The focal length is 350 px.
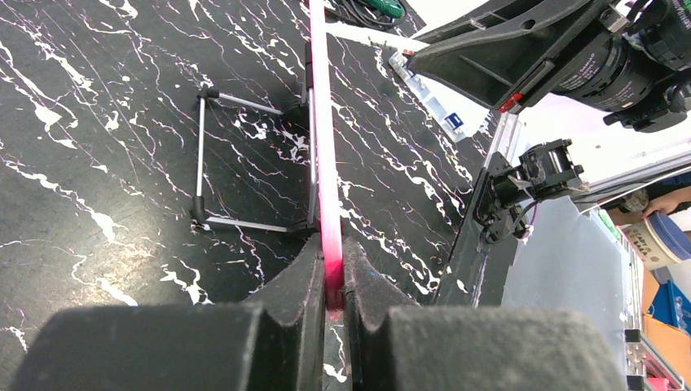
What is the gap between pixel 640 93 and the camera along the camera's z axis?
0.961 ft

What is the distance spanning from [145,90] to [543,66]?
36.4 cm

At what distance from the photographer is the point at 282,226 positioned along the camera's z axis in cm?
39.2

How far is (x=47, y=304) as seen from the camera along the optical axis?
10.27 inches

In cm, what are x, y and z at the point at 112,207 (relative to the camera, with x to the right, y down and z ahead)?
(-19.9, 0.7, 30.7)

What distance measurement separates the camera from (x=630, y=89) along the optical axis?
11.23 inches

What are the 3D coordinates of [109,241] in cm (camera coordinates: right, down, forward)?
(-19.5, 3.6, 29.6)

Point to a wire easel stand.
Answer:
(200, 155)

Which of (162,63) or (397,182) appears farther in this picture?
(397,182)

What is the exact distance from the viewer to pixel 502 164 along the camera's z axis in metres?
0.701

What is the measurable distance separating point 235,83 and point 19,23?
19.9cm

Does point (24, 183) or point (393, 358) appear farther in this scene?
point (24, 183)

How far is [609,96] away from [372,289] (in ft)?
1.041

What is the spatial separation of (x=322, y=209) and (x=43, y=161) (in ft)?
0.976

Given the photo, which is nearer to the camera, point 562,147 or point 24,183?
point 24,183

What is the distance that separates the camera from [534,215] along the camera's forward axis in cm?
71.5

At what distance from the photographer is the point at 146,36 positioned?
1.253 ft

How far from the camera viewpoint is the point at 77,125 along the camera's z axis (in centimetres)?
31.4
